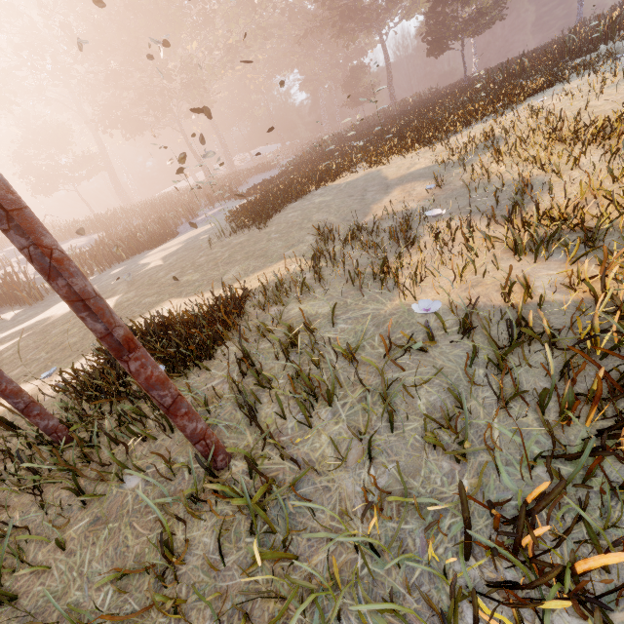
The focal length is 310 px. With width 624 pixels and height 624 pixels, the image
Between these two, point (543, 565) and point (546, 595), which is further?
point (546, 595)

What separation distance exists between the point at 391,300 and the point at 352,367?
1.29 metres

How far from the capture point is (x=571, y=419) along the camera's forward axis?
1777 millimetres

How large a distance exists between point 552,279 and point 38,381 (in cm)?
826

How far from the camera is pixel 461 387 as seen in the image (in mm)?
2309

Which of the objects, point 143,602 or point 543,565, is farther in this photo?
point 143,602

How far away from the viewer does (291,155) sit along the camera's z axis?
56.9 metres

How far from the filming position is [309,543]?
1.79 m

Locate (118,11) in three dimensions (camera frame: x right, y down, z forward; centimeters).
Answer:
(-2066, -3212, 3331)

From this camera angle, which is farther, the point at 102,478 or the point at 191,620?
the point at 102,478

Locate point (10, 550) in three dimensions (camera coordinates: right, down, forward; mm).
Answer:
(-2341, 1849, 2420)

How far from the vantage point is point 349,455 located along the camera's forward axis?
2.14 metres

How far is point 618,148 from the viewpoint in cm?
479

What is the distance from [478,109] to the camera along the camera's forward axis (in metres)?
10.4

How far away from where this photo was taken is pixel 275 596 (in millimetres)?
1643

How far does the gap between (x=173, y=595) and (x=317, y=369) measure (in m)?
1.84

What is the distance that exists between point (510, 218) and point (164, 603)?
18.0 feet

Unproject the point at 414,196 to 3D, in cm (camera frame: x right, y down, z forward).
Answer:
(260, -292, 790)

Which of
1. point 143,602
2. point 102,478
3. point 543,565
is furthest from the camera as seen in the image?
point 102,478

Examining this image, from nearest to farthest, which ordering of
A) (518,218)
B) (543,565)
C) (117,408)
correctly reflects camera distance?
1. (543,565)
2. (117,408)
3. (518,218)

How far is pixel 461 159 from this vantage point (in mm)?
7719

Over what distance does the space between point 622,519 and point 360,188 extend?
9706 millimetres

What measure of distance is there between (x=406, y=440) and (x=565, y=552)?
0.88 m
